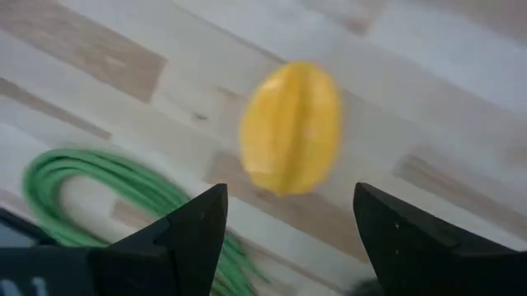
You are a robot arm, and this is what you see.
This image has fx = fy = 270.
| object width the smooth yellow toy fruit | 7.3 centimeters. |
